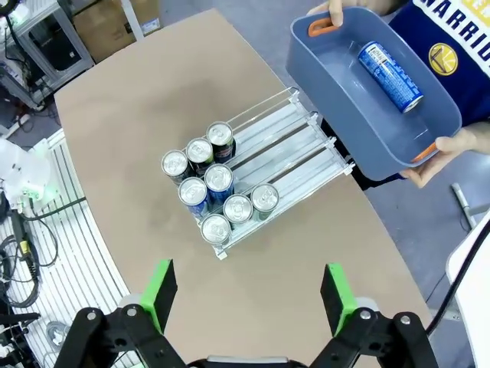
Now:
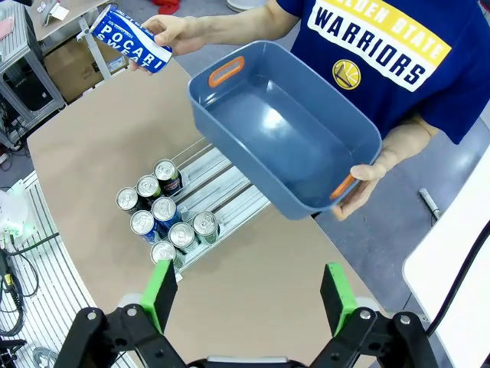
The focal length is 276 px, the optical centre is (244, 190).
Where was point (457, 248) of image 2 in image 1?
out of view
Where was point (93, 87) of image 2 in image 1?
[124, 48]
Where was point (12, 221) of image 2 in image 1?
[32, 183]
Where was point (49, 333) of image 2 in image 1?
[66, 306]
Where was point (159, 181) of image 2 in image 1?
[213, 145]
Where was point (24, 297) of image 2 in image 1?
[41, 266]
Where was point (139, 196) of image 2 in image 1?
[189, 161]
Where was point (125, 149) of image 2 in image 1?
[169, 110]
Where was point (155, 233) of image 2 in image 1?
[204, 204]
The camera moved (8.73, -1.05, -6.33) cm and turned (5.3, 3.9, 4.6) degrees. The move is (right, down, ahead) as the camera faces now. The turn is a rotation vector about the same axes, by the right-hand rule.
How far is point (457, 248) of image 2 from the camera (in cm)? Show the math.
Same point in image 1: out of view, so can't triangulate
Estimated depth ≈ 71.9 cm
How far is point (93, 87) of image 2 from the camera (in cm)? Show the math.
Same point in image 1: (124, 48)
Lens distortion: too large to triangulate
Estimated depth ≈ 181.4 cm
